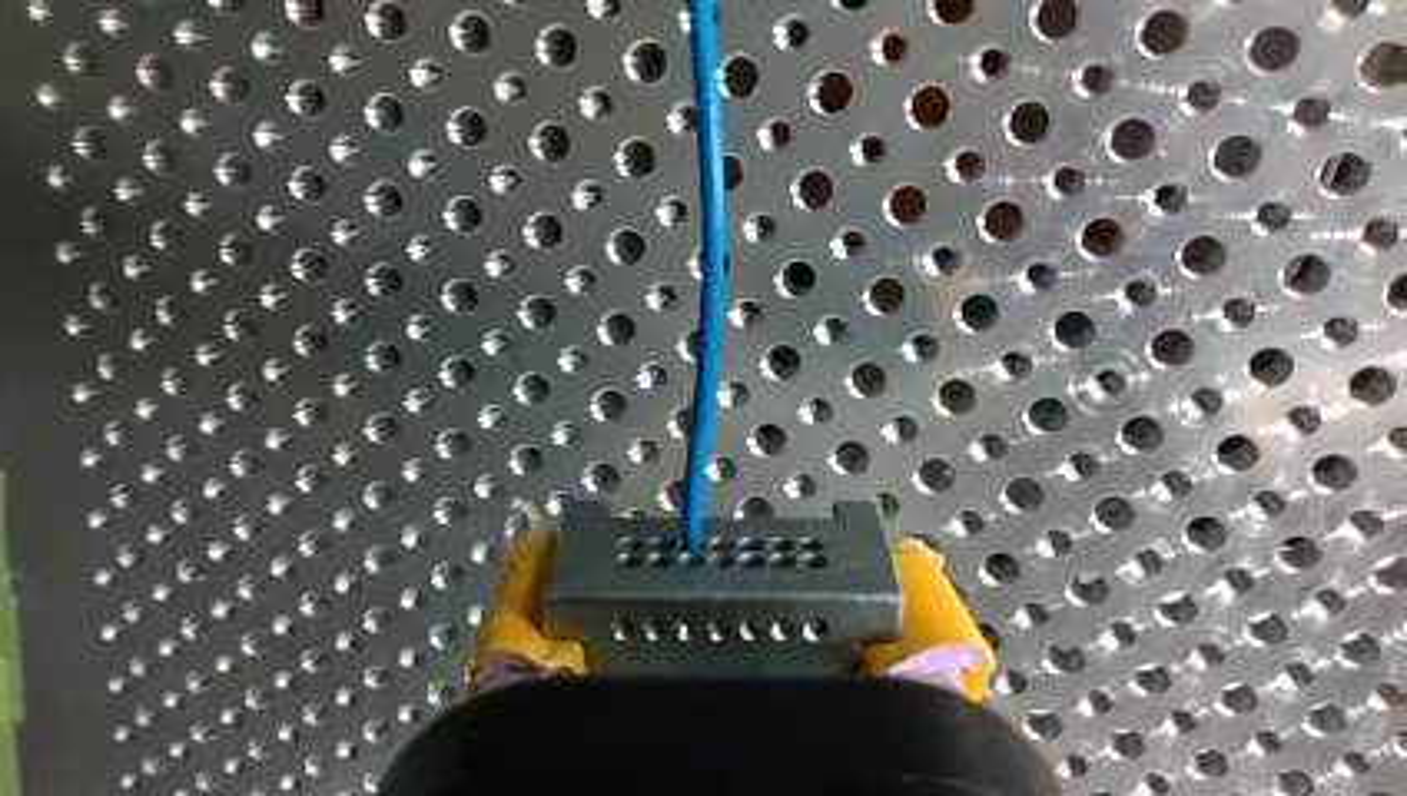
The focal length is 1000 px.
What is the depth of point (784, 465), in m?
0.241
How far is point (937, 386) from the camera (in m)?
0.226
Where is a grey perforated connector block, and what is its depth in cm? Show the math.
Position in the image: (764, 605)
Edges: (549, 587), (897, 587)
Size in pixels = 897 - 549 = 348 px
Physical size ~ 4.0 cm
Distance = focal length * physical size / size in pixels = 1000 * 4.0 / 348 = 11.5 cm
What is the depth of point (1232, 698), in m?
0.243
